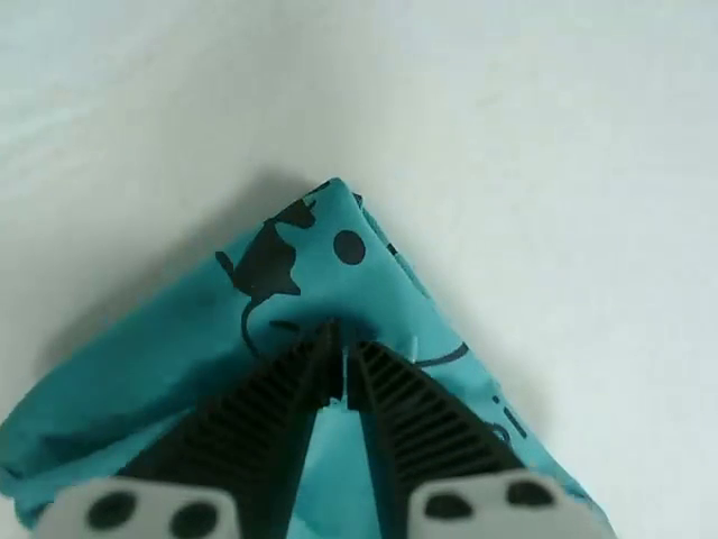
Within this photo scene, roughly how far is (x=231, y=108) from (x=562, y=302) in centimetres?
15.1

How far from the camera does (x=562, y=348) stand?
206 mm

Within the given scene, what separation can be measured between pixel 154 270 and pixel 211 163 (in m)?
0.044

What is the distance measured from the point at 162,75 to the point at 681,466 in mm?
259

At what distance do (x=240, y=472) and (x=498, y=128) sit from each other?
168 millimetres

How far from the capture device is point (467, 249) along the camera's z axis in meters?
0.202

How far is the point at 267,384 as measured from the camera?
10.8cm

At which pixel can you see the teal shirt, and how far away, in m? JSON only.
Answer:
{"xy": [281, 270], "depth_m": 0.153}

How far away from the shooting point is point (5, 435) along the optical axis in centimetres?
14.0

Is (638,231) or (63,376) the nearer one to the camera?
(63,376)

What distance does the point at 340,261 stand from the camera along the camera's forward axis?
15.4 cm

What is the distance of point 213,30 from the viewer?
19.0cm

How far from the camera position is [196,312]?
151 millimetres

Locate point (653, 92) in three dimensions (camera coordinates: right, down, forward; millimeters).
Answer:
(120, -75, 216)

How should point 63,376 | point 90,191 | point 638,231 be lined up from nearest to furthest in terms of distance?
point 63,376, point 90,191, point 638,231

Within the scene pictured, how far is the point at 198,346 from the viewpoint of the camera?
14.8 centimetres

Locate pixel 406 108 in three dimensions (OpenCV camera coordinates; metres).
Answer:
(0.014, -0.064, 0.200)

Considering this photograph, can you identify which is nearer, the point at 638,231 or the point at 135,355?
the point at 135,355
